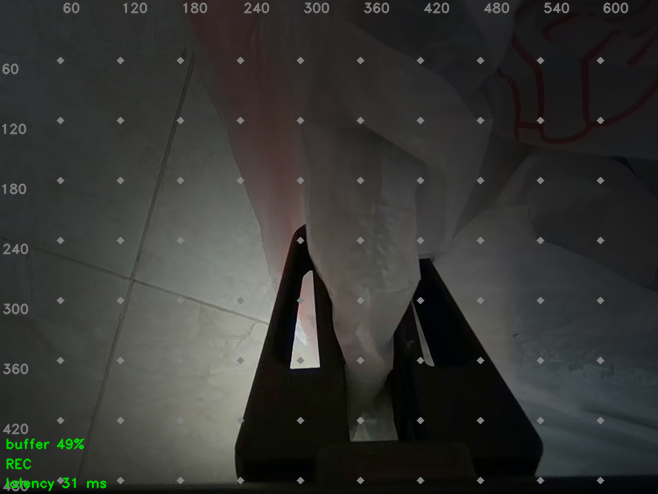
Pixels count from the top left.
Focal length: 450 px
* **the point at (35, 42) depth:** 300 mm
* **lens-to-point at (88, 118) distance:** 325 mm
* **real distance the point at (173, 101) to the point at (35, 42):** 98 mm
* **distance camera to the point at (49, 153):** 334 mm
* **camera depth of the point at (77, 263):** 375 mm
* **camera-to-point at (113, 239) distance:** 367 mm
